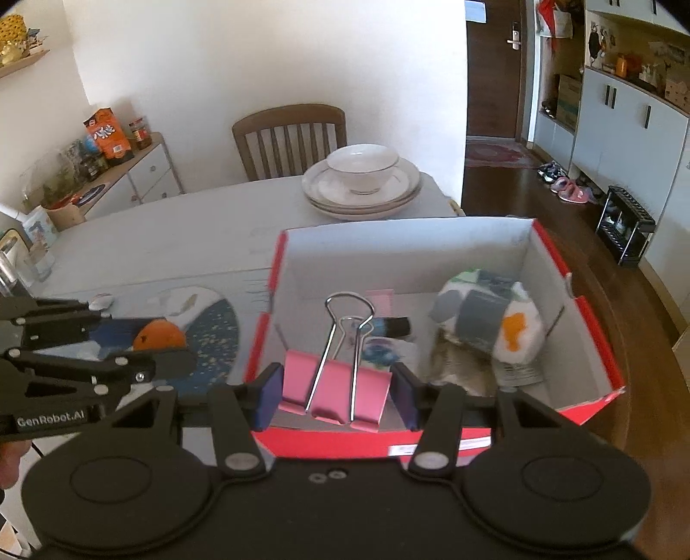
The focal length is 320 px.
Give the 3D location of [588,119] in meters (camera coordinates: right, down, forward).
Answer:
(1.733, -1.218, 1.459)

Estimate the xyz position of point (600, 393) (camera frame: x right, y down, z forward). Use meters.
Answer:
(0.204, 0.077, 0.178)

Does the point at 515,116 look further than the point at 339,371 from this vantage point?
Yes

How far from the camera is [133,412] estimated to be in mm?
71

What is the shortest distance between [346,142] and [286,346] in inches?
39.09

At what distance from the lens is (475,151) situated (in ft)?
7.78

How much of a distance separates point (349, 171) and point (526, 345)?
0.38 metres

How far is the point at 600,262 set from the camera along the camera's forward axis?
1.37 meters

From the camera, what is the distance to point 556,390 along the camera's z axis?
254mm

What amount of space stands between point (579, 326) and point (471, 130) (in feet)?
9.71

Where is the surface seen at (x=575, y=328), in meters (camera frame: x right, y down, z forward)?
(0.208, 0.030, 0.224)

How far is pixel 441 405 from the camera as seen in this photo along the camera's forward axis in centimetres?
8.2

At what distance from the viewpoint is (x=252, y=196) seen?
2.041 feet

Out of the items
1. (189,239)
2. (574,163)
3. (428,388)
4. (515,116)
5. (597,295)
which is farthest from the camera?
(515,116)

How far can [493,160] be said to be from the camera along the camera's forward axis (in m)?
2.24

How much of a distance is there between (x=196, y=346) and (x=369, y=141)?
111.7 cm

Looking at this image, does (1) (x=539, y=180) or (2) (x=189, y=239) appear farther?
(1) (x=539, y=180)

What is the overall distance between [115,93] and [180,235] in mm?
1111

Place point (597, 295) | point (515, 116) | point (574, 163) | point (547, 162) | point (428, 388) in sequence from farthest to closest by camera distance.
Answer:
point (515, 116) → point (547, 162) → point (574, 163) → point (597, 295) → point (428, 388)

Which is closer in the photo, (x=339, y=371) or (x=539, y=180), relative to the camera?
(x=339, y=371)

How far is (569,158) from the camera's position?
1.87 metres

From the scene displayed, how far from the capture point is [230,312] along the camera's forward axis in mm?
412

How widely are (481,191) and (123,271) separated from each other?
2102 mm
